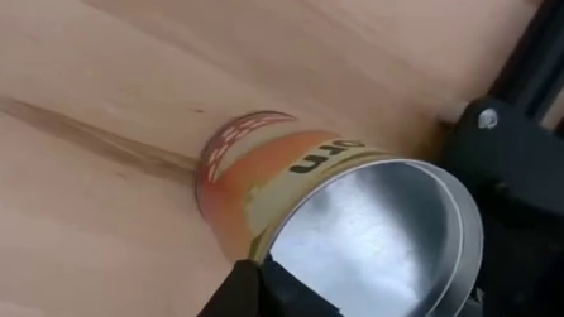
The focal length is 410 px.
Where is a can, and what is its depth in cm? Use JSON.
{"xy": [359, 215], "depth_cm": 13.3}
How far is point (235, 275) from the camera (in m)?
0.095
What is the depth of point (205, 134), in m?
0.189
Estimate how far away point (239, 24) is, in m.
0.176
